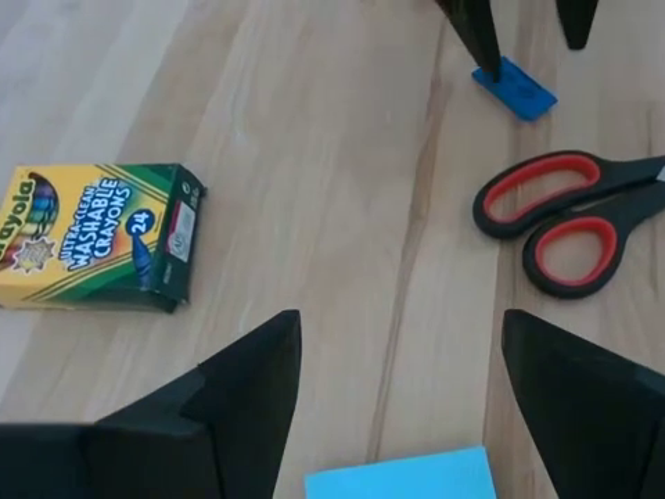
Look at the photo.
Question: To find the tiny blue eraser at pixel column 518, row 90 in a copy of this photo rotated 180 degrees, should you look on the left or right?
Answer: left

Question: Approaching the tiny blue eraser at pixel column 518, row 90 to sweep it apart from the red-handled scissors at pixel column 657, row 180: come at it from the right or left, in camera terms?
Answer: right

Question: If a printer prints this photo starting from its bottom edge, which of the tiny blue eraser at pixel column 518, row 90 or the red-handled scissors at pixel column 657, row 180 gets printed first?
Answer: the red-handled scissors

